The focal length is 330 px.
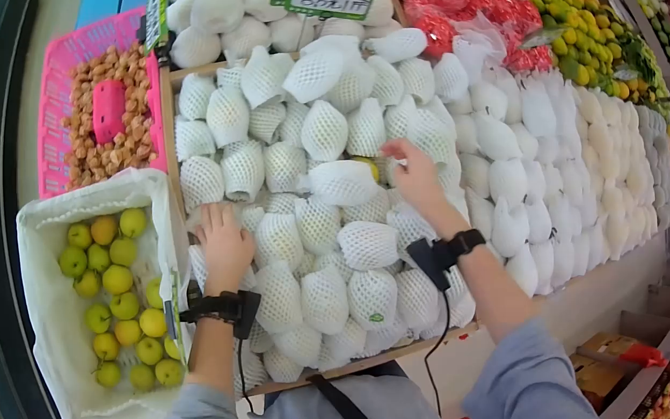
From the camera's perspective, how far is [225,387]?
1.105 feet

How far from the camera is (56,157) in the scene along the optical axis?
0.51 metres

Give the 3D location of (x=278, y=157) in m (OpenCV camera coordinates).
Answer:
(-0.097, -0.092, 0.570)

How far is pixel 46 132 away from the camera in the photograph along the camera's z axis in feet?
1.50

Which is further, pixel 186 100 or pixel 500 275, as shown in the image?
pixel 186 100

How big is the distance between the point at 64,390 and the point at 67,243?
310mm

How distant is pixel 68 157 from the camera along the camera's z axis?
53.3 centimetres

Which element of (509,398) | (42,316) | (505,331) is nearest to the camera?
(509,398)

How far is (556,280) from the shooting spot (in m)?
0.69

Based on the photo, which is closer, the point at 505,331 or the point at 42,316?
the point at 505,331

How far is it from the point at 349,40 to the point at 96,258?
65.3 centimetres

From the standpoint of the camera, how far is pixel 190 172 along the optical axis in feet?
1.68

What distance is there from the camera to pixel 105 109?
0.54 metres

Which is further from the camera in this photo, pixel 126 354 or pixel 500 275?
pixel 126 354

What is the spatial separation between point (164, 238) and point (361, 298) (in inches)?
12.63

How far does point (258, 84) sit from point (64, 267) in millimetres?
520

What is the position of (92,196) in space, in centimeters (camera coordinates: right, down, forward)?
(-40.3, -3.6, 44.6)

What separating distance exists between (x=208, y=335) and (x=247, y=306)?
90 mm

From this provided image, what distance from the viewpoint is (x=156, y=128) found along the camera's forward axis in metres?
0.53

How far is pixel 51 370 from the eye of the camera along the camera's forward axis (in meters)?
0.36

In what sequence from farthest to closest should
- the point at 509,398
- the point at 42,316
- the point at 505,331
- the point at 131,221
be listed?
1. the point at 131,221
2. the point at 42,316
3. the point at 505,331
4. the point at 509,398

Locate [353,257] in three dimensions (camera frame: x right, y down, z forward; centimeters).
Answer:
(2.8, 7.2, 49.8)

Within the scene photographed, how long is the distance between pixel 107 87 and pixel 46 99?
0.470 feet
